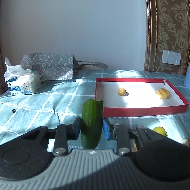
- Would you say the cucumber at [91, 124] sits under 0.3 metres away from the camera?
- Yep.
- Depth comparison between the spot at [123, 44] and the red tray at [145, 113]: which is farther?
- The spot at [123, 44].
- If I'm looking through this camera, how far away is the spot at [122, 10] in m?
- Roughly 0.540 metres.
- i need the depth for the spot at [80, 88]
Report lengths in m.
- Roughly 0.422 metres.
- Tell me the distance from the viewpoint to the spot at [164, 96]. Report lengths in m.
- Roughly 0.334 metres.
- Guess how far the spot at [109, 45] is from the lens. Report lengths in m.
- Roughly 0.676 metres.
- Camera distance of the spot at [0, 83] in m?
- Roughly 0.732 metres.
